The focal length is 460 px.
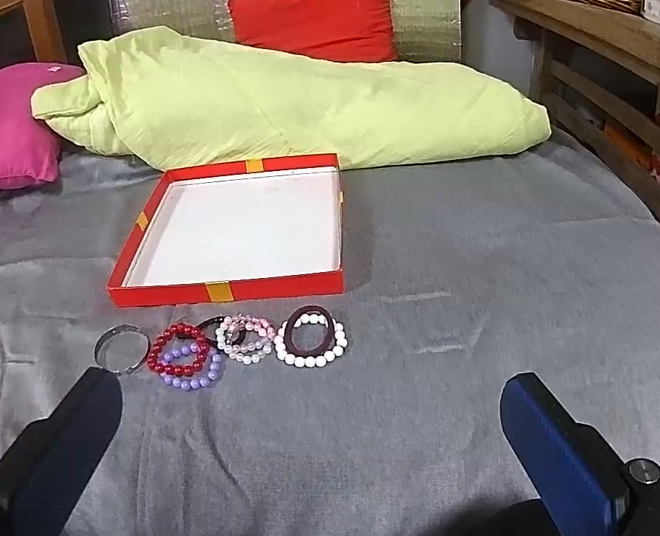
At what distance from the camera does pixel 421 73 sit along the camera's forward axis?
0.721m

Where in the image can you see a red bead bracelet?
(180, 360)

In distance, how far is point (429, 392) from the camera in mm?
377

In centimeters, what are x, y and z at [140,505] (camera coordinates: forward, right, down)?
(32.0, -15.3, 20.0)

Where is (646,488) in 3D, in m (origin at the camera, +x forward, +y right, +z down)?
(0.064, 0.060, 0.042)

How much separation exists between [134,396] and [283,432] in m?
0.147

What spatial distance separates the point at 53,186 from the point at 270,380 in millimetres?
627

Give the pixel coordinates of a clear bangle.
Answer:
(120,349)

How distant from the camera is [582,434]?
8.4cm

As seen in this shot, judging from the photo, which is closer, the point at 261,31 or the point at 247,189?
the point at 247,189

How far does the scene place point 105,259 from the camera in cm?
55.0

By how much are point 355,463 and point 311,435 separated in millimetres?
43

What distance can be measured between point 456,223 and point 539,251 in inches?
4.40

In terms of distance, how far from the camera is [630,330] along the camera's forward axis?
403mm

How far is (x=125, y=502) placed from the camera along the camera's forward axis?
1.051 feet

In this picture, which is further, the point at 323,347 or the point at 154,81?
the point at 154,81

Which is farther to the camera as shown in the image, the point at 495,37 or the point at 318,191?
the point at 495,37

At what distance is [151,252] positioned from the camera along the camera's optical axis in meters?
0.550

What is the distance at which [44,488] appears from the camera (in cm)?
6.9
